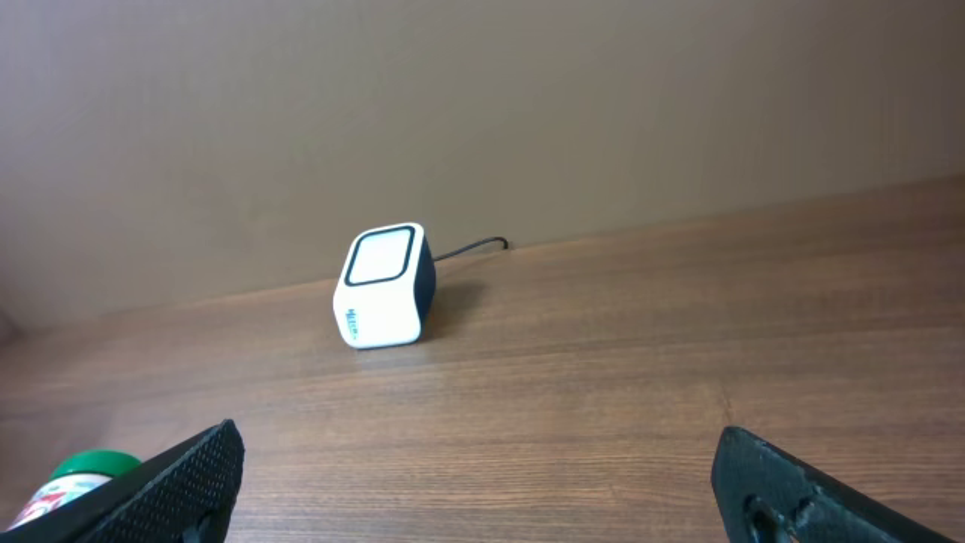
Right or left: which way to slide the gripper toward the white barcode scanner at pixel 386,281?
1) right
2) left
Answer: 2) left
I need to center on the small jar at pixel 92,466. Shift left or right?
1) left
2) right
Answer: 1) left
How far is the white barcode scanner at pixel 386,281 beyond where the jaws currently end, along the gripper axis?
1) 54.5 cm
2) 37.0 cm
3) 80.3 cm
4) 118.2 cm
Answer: 2) 37.0 cm
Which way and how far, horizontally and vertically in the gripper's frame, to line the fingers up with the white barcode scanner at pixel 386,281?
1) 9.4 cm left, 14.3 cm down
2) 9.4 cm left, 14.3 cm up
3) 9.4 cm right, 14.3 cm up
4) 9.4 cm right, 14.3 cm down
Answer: 1) 9.4 cm left, 14.3 cm down
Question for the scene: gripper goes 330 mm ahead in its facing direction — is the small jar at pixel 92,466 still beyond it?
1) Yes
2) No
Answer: 2) No
